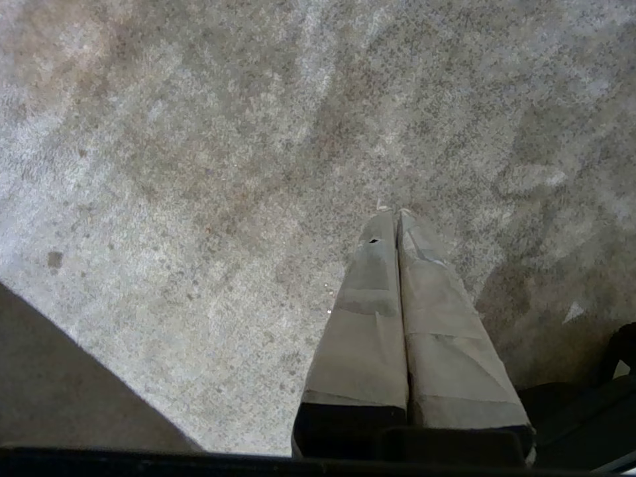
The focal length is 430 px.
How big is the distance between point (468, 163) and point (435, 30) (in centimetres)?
14.4

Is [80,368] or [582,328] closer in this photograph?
[582,328]

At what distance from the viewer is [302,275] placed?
512 millimetres

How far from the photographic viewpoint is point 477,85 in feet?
1.471

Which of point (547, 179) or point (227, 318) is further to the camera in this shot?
point (227, 318)

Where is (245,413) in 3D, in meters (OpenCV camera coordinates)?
(-0.093, 0.227, 0.559)

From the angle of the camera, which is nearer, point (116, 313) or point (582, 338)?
point (582, 338)

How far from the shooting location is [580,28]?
42.5 centimetres

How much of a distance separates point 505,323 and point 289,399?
0.938ft

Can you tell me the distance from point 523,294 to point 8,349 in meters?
0.647

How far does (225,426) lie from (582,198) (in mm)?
520

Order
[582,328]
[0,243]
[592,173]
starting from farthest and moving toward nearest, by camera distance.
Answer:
[0,243], [582,328], [592,173]

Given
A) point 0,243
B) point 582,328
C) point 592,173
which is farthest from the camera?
point 0,243

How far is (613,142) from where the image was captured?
1.457 ft

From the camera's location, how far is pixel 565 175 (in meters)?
0.457

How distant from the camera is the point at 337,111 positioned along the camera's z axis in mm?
470

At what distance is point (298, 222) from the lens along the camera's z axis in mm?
500

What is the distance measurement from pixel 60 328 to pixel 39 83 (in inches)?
11.47

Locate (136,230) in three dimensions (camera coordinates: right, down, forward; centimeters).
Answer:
(-21.3, -0.9, 52.2)

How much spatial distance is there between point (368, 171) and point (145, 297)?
1.017 ft

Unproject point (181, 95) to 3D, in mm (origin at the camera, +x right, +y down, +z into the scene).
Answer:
(-149, -157, 484)

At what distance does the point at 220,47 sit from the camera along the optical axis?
0.469m

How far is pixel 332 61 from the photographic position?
18.10 inches
